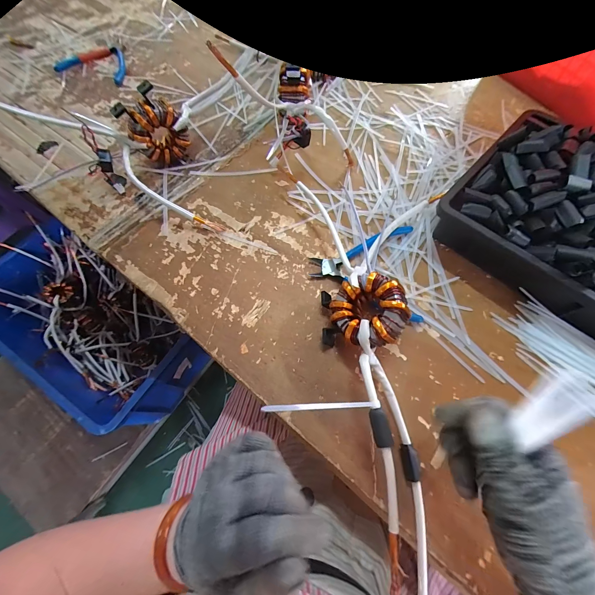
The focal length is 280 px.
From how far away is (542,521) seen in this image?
0.165m

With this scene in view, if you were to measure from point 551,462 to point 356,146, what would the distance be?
456 mm

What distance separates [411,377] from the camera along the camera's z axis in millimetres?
314

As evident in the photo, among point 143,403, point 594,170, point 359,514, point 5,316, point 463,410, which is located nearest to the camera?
point 463,410

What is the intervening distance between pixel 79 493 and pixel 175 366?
0.519 m

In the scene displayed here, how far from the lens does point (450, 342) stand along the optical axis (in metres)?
0.328

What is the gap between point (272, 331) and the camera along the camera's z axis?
34.0cm

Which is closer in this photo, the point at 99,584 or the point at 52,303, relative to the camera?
the point at 99,584

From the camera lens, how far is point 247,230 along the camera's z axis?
15.78 inches

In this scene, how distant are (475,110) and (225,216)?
483 millimetres

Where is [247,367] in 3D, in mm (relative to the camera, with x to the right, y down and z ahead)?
(-57, 80, 323)

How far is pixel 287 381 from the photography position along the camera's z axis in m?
0.316

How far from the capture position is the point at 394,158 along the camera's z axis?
17.62 inches

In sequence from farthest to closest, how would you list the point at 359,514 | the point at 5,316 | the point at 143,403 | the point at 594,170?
1. the point at 5,316
2. the point at 143,403
3. the point at 359,514
4. the point at 594,170

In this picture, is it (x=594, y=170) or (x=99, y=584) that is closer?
(x=99, y=584)

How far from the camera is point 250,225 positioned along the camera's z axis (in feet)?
1.328

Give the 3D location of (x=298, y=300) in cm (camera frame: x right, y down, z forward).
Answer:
(0.1, 0.4, 35.5)

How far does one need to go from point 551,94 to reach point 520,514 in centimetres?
63.6

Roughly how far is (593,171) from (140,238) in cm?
55.0

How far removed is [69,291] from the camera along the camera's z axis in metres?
0.837

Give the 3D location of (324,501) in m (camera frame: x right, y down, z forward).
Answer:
(0.037, 0.286, 0.391)

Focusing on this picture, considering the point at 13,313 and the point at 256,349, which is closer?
the point at 256,349

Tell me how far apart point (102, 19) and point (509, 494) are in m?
1.066
